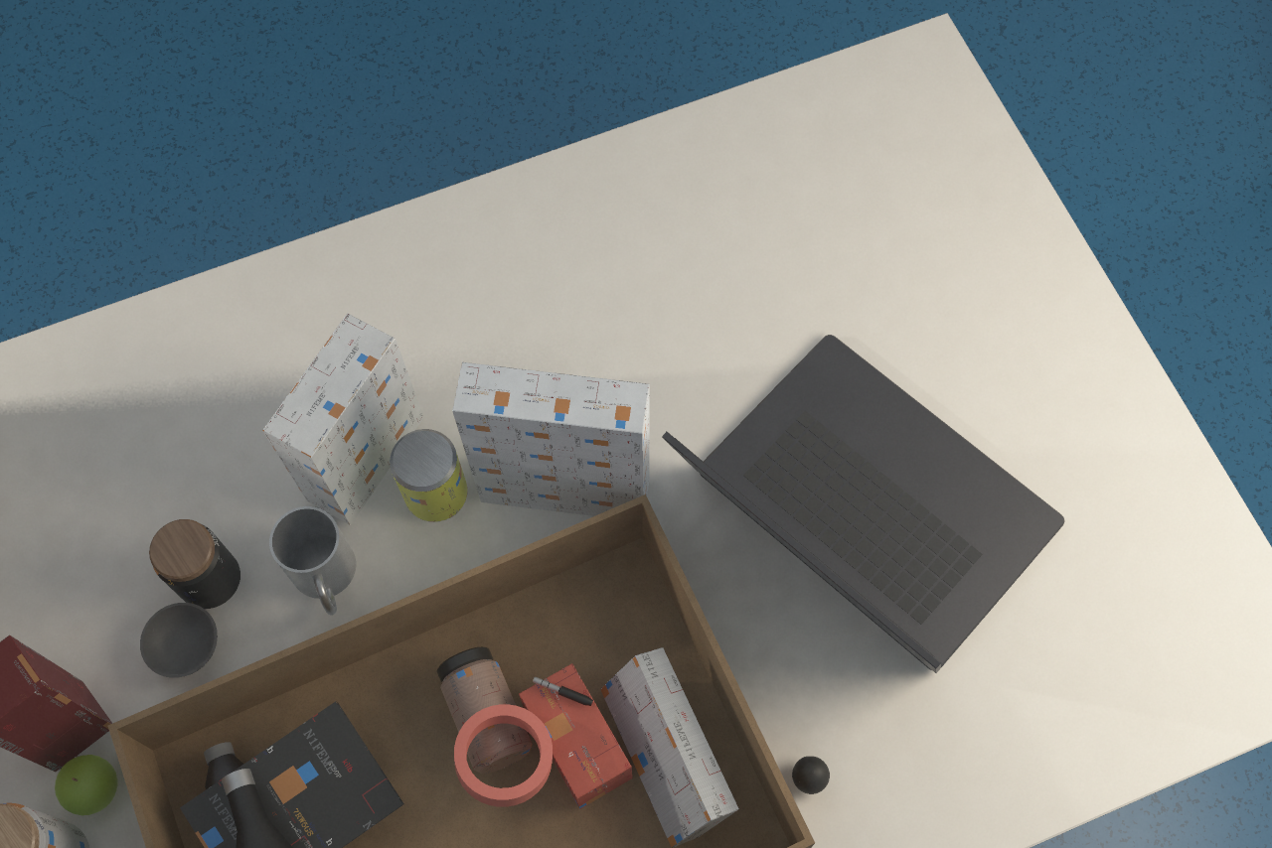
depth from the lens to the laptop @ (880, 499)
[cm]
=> around 169 cm
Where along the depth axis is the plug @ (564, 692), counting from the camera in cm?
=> around 153 cm
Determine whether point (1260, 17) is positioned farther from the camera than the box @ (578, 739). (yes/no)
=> yes
